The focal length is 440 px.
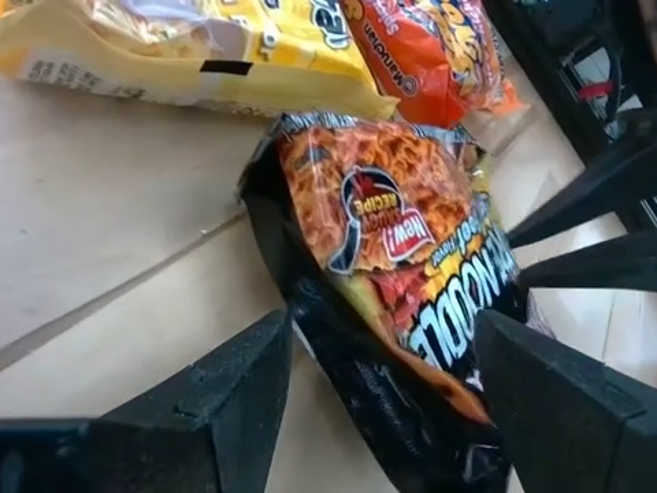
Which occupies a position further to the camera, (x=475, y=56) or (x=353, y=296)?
(x=475, y=56)

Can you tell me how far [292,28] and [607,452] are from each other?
132 millimetres

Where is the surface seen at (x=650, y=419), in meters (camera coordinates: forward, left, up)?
(0.055, -0.042, -0.023)

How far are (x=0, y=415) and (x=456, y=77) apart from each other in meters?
0.191

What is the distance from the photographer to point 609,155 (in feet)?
0.571

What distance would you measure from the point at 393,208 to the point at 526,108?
26.4 cm

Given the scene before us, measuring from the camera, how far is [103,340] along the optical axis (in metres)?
0.101

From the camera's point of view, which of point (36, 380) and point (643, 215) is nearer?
point (36, 380)

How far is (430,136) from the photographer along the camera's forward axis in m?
0.163

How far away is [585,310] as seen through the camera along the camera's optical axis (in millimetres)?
265

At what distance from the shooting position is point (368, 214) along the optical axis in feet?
0.412

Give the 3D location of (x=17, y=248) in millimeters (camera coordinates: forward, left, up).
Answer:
(98, 67, 0)

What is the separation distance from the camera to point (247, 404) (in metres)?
0.073

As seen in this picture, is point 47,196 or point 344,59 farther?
point 344,59

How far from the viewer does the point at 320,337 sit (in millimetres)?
120

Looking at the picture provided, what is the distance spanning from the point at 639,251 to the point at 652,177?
0.111ft

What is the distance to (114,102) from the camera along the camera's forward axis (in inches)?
4.93

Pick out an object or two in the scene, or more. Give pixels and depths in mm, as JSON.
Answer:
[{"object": "red packet", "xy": [430, 48], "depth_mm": 184}, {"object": "glossy yellow packet", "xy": [163, 55], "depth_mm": 105}]
